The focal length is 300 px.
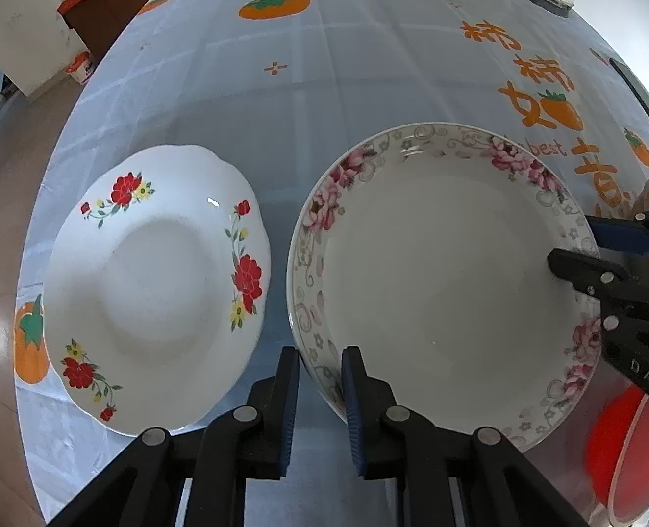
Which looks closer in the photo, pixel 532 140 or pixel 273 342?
pixel 273 342

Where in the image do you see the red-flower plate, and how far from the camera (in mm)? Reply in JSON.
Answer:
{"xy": [157, 279], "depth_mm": 171}

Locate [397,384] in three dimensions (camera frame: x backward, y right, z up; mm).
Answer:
(-135, 36, -58)

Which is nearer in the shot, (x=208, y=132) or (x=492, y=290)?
(x=492, y=290)

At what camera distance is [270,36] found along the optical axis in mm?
243

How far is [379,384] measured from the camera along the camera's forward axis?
91 millimetres

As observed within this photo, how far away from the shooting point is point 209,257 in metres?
0.170

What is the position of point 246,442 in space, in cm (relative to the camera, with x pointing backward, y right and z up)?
(-6.6, -2.0, -4.6)

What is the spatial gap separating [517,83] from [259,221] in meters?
0.276

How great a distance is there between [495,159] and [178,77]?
0.954 ft

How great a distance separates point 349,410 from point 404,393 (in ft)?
0.193

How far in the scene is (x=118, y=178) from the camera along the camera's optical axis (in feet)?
0.560

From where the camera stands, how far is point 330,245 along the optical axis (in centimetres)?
14.7

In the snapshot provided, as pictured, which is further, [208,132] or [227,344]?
[208,132]

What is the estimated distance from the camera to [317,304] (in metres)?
0.136

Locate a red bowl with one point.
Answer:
(628, 450)

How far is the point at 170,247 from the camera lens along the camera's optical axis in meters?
0.176

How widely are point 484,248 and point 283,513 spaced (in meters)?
0.190

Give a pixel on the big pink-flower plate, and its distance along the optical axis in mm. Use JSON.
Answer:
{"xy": [441, 274], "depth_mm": 152}

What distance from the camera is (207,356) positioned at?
0.146 m
